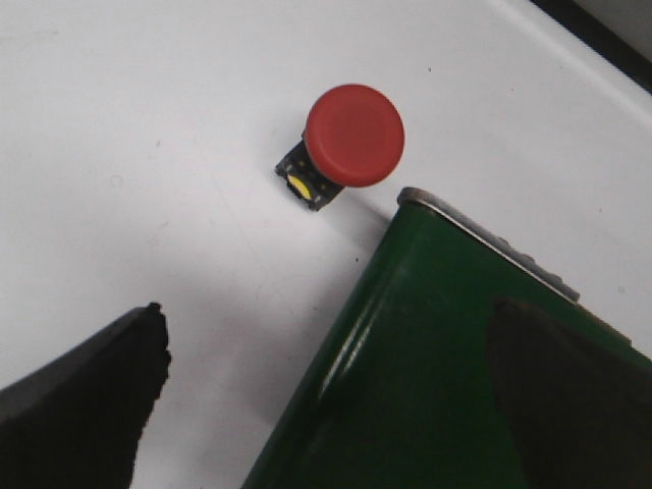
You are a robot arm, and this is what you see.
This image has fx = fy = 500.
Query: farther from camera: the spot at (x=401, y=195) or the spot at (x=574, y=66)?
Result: spot at (x=574, y=66)
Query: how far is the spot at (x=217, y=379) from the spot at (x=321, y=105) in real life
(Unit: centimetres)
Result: 13.7
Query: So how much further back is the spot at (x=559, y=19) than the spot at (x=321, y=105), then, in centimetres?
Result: 12.0
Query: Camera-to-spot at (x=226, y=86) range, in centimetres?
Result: 25.2
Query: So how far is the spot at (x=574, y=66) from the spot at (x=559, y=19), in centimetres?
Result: 3.0
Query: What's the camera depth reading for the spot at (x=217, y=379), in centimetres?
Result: 23.6
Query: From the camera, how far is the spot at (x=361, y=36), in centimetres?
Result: 27.2
